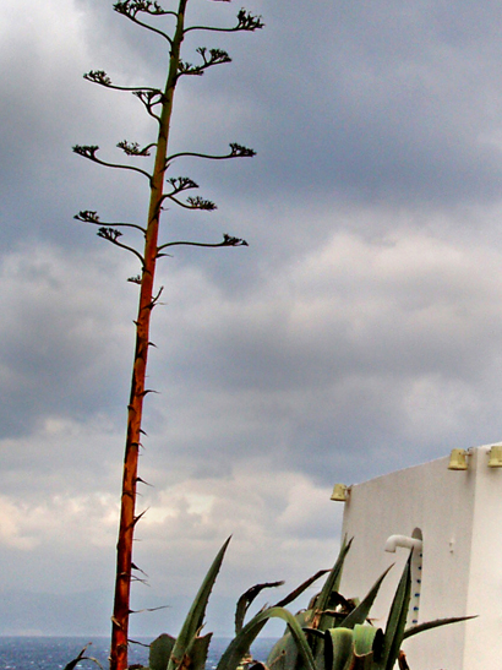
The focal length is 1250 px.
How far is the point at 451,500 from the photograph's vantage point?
1000 cm

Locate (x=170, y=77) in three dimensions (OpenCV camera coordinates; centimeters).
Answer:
(-44, -142, 710)

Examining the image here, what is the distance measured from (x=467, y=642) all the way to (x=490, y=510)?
1.02m

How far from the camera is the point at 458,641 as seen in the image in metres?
9.35

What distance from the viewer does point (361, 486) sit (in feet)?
41.6

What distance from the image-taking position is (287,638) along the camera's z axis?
5.51 metres

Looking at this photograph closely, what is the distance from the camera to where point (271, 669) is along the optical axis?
5467 millimetres

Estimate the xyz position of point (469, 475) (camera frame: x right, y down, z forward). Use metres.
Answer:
(1.71, 1.11, 9.65)

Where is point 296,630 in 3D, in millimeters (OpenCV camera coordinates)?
(195, 1250, 5243)

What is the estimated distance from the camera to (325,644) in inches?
218

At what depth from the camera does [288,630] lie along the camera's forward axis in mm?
5418

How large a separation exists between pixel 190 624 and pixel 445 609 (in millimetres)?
4880

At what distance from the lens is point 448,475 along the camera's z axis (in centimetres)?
1011

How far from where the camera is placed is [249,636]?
5.43m
